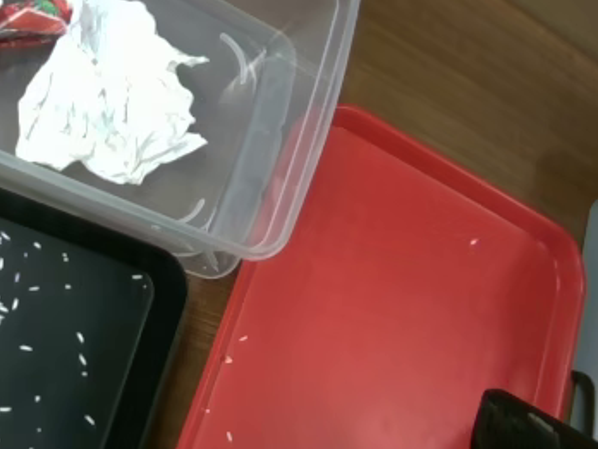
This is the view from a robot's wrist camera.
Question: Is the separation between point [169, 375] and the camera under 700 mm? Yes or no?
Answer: yes

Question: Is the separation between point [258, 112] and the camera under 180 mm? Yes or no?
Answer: no

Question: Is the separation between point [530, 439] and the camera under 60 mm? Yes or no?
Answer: no

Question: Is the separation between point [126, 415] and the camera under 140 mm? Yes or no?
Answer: no

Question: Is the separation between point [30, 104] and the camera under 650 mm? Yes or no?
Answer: yes

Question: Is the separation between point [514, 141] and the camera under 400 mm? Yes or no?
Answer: no

